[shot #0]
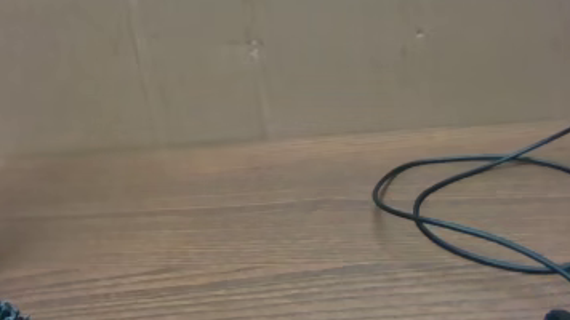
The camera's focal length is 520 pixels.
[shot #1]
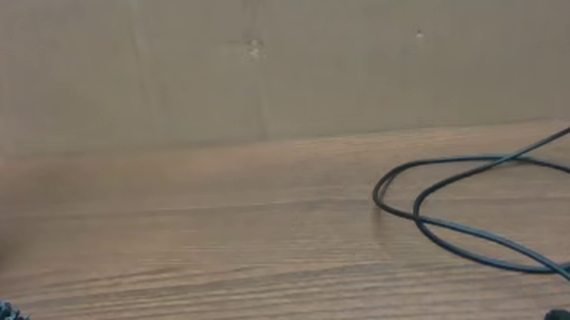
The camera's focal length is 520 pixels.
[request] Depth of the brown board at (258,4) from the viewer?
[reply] Somewhere near 586 mm.
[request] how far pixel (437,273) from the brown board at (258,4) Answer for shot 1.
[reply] Straight line: 360 mm.
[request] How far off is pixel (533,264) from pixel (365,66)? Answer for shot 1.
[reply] Close to 300 mm.
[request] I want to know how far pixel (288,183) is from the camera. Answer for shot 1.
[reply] The camera is 540 mm from pixel (288,183).
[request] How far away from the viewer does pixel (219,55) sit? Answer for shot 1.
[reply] Pixel (219,55) sits about 618 mm away.
